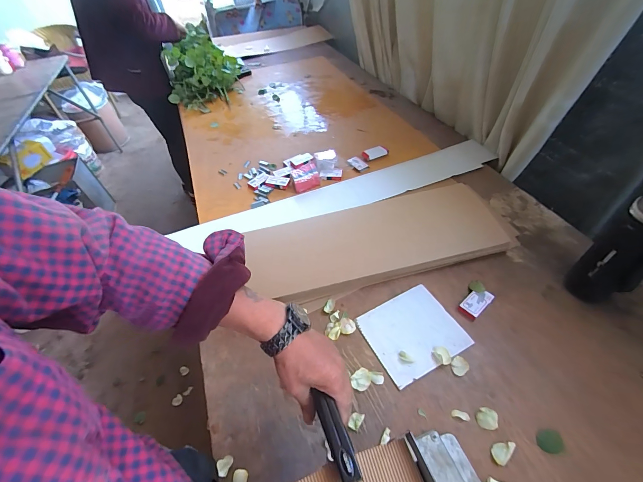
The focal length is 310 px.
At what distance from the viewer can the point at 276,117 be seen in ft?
3.995

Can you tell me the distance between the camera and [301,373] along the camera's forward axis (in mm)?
359

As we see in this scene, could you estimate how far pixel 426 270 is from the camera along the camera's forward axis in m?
0.688

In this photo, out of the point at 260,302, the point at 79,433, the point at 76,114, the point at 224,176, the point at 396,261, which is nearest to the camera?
the point at 79,433

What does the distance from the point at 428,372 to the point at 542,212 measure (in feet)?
1.781

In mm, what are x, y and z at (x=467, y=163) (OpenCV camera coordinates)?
(445, -237, 930)

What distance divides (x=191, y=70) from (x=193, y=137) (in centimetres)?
36.4

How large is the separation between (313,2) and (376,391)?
2.052 metres

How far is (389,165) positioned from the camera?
38.05 inches

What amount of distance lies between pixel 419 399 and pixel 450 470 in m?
0.102

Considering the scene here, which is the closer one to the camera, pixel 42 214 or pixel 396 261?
pixel 42 214

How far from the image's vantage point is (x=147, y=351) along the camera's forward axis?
1320mm

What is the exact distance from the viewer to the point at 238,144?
3.587ft

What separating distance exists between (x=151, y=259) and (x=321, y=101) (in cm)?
115.9

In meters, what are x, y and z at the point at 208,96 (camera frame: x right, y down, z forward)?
(-0.487, -0.621, 1.312)

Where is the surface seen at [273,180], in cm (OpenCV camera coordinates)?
(-14.4, -18.3, 92.2)

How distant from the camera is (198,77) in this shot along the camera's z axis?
4.207 ft

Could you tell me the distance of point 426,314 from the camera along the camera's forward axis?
0.622m

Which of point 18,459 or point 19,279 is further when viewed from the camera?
point 19,279

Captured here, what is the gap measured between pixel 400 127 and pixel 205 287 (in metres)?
0.981

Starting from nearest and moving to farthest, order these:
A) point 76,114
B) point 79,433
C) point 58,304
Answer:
1. point 79,433
2. point 58,304
3. point 76,114

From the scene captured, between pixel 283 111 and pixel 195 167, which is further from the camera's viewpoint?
pixel 283 111

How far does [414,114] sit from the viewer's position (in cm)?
117.2
